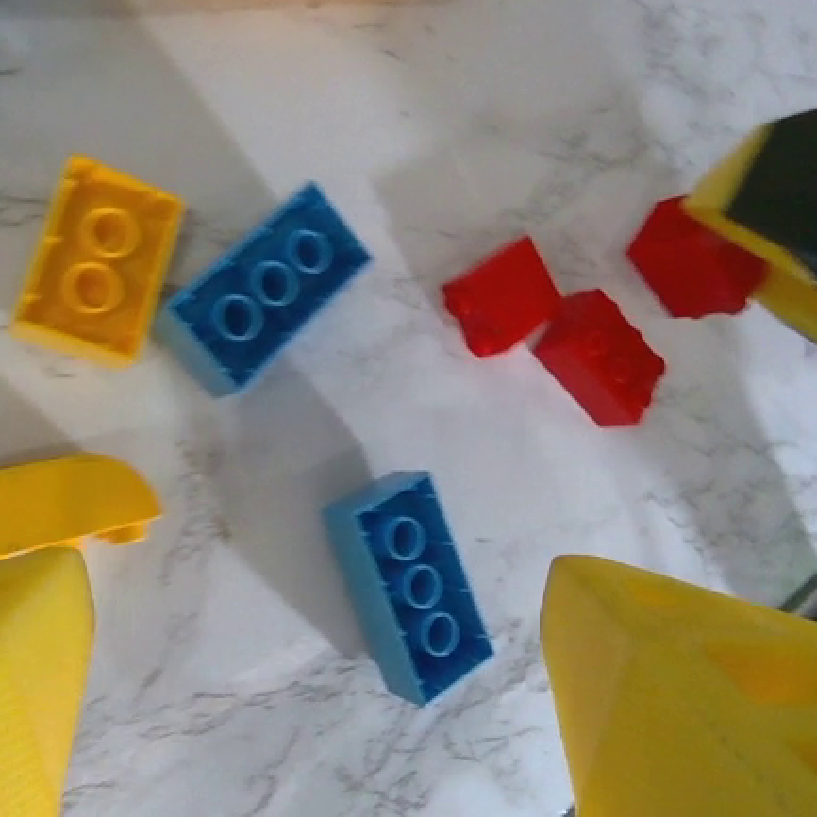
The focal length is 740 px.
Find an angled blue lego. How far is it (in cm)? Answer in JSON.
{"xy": [265, 285], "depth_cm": 21.7}
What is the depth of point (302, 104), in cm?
25.4
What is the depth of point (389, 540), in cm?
22.2
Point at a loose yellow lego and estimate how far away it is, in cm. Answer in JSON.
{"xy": [97, 259], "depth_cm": 19.2}
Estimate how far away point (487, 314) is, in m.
0.26
